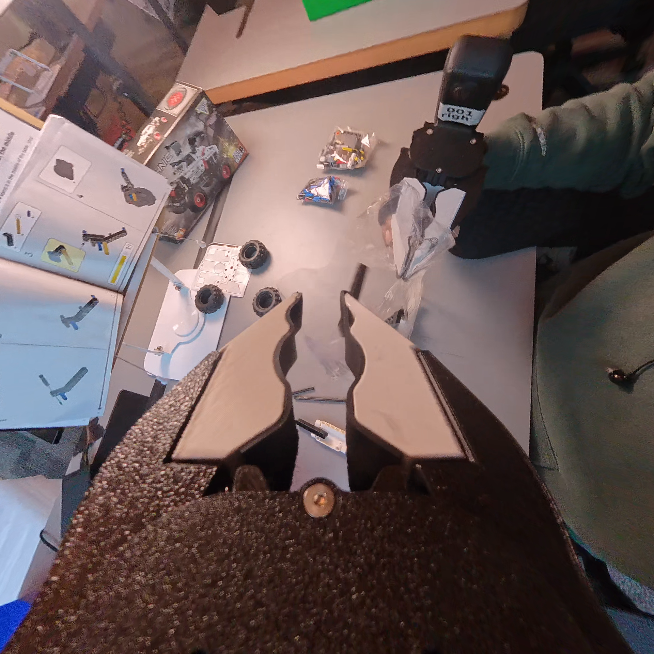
Q1. Between the spot at x=376, y=573 and the spot at x=450, y=366, which is further from where the shot was taken?
A: the spot at x=376, y=573 B: the spot at x=450, y=366
A1. B

Q2. From where this photo was taken, how far away is the spot at x=239, y=379?
A: 3.3 in B: 5.1 in
A2. A

Q3. Can you estimate how far the spot at x=619, y=375 is from the spot at x=376, y=573?
A: 8.7 in B: 13.1 in C: 19.7 in
A3. B

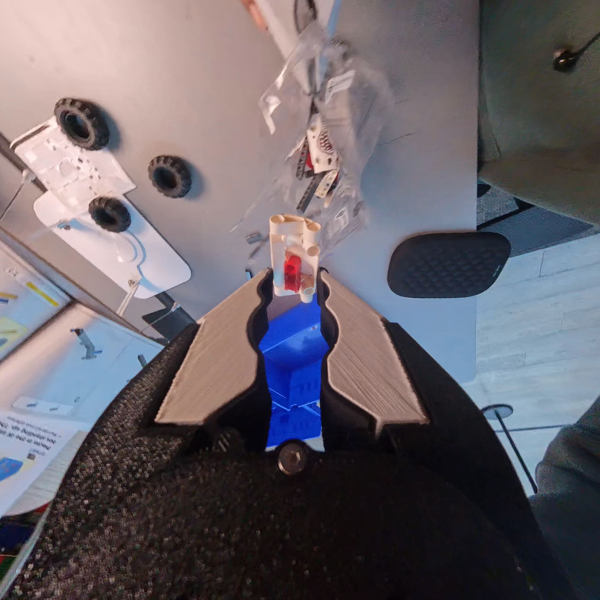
Q4. Between the spot at x=197, y=313 and the spot at x=528, y=394, which is further from where the shot was taken?
A: the spot at x=528, y=394 B: the spot at x=197, y=313
A4. A

Q5. From where this photo was taken, how far away is the spot at x=271, y=242?
A: 5.0 in B: 9.2 in C: 2.7 in
A5. A

Q6. Can you estimate how far the spot at x=217, y=371 is from the spot at x=197, y=313?
A: 45.2 in B: 21.0 in
A6. B

